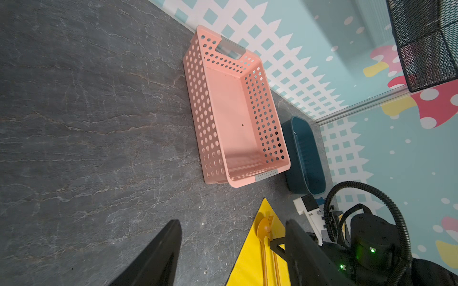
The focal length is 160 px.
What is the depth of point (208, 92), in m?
0.280
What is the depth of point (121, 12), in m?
0.302
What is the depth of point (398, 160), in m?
0.664
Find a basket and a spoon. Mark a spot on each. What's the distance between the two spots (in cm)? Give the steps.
Basket: pixel (240, 141), depth ≈ 41.7 cm
Spoon: pixel (263, 227), depth ≈ 36.7 cm
Offset in the image plane ≈ 19.2 cm
Depth offset = 41.7 − 36.7 = 5.0 cm
Distance = √(offset in the image plane² + depth offset²) = √(19.2² + 5.0²) = 19.8 cm
